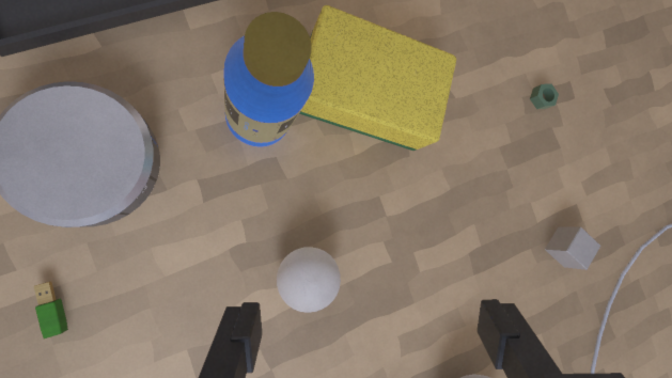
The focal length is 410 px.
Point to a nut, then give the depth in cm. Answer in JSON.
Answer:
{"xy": [548, 94], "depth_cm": 36.0}

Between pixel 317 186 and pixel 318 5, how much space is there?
140 mm

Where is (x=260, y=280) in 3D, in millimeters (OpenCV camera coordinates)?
(-53, 64, 288)

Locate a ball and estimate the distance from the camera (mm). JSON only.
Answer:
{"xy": [308, 280], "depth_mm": 254}

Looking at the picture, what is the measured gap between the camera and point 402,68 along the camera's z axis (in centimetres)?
28.7

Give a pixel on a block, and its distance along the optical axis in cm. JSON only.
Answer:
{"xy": [573, 247], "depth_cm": 32.8}

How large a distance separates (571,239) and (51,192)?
1.199 feet

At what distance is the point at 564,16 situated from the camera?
37.8 centimetres

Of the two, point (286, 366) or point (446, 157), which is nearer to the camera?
point (286, 366)

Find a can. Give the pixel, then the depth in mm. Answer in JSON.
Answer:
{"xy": [74, 155], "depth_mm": 234}

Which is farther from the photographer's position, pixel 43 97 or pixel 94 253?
pixel 94 253

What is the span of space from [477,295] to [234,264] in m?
0.19

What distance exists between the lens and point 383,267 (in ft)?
1.02

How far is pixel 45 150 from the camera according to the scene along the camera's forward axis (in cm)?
23.1

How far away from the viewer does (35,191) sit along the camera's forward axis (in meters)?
0.23

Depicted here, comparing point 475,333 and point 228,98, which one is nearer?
point 228,98

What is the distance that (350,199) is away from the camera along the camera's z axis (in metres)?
0.31

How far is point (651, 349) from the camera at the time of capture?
0.37 metres

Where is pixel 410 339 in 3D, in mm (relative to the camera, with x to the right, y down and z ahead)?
(57, 115, 313)

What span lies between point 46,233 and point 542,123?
15.24 inches

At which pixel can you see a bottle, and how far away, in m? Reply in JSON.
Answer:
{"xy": [267, 78], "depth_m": 0.185}

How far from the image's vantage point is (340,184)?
30.9 cm

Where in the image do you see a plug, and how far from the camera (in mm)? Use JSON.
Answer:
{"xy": [49, 311], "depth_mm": 244}
